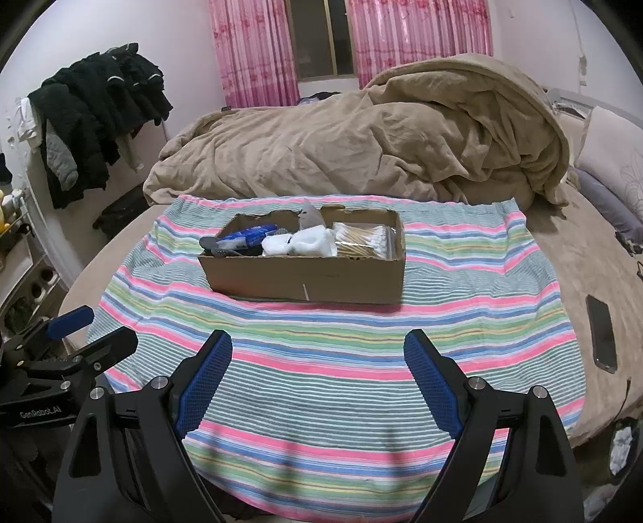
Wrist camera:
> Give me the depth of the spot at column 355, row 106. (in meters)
approximately 0.593 meters
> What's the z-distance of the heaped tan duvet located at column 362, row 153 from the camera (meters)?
approximately 0.457 meters
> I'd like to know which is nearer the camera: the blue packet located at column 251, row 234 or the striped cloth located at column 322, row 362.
the striped cloth
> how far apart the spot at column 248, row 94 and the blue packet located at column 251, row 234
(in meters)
approximately 2.907 meters
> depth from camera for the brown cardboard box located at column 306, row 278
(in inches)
approximately 10.9 inches
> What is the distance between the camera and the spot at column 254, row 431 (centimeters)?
approximately 20.8 centimeters
